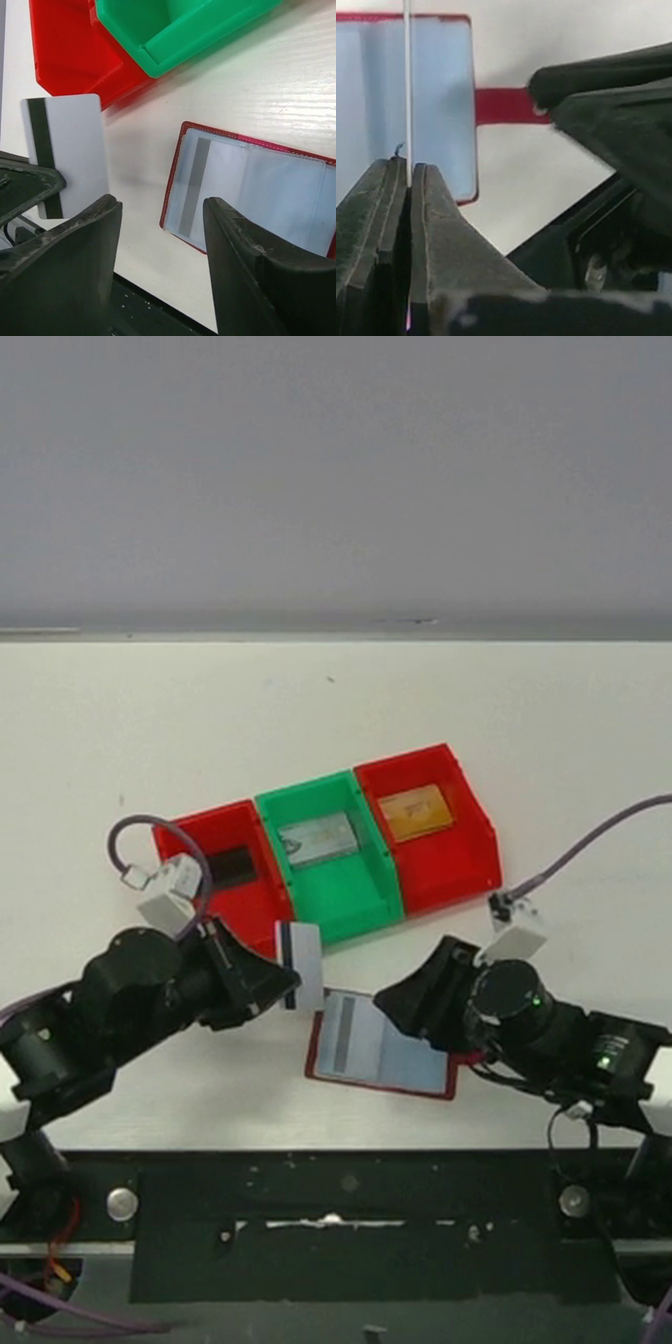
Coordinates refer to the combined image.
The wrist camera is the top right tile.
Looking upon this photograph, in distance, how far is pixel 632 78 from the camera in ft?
0.823

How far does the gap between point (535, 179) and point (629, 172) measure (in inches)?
7.84

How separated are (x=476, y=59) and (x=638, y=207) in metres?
0.213

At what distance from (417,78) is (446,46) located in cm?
2.8

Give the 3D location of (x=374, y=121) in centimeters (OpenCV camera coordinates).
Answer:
(-6.0, -2.1, 28.2)

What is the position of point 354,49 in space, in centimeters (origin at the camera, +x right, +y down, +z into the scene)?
(-6.7, -5.2, 26.9)

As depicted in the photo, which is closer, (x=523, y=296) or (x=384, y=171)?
(x=523, y=296)

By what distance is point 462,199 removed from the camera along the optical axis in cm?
33.9

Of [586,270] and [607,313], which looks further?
[586,270]

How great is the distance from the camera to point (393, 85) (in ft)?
0.952

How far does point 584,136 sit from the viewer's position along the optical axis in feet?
0.693

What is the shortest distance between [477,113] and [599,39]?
0.164 meters

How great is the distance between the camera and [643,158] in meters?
0.215

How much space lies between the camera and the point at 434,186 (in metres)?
0.121

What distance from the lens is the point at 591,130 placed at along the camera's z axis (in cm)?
21.1

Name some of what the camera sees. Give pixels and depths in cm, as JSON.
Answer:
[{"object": "silver-grey credit card", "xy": [408, 39], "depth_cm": 29.6}]

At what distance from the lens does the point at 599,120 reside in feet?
0.691
